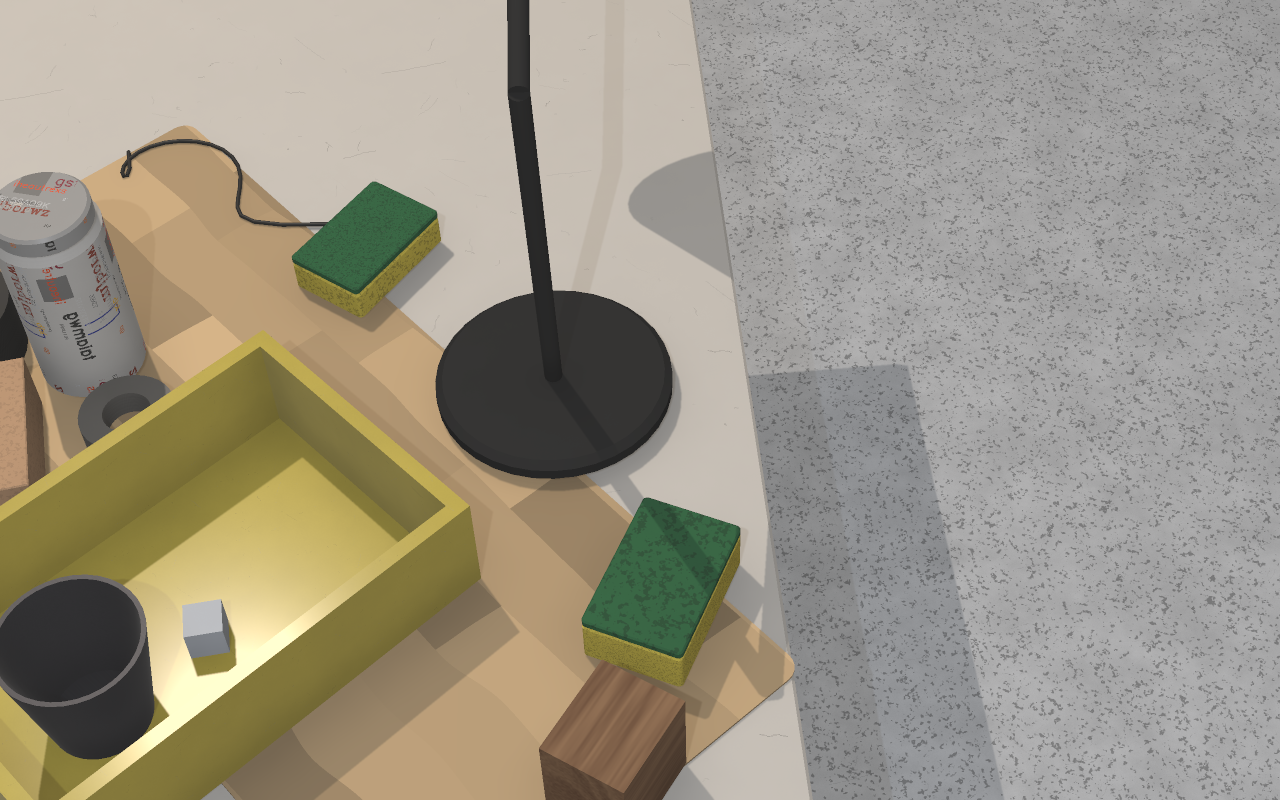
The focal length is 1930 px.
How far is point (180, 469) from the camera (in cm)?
123.4
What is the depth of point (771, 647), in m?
1.158
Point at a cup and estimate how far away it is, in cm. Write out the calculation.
Location: (77, 660)
Edge pixels: (65, 576), (84, 758)
Apparent size = √((84 - 65)² + (758 - 576)²) = 183 px
Actual size ≈ 10.5 cm
Depth = focal length · actual size / apparent size = 1930 · 10.5 / 183 = 110.7 cm
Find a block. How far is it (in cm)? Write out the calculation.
Location: (205, 628)
Edge pixels: (201, 602), (210, 654)
Apparent size = √((210 - 201)² + (654 - 602)²) = 53 px
Actual size ≈ 3.2 cm
Depth = focal length · actual size / apparent size = 1930 · 3.2 / 53 = 116.5 cm
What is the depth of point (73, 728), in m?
1.076
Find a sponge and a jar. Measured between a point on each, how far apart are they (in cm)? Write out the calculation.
Sponge: pixel (366, 248), depth ≈ 133.9 cm
Jar: pixel (67, 283), depth ≈ 121.2 cm
Difference across the image ≈ 17.2 cm
Depth difference = 133.9 - 121.2 = 12.7 cm
Distance = √(difference across the image² + depth difference²) = √(17.2² + 12.7²) = 21.4 cm
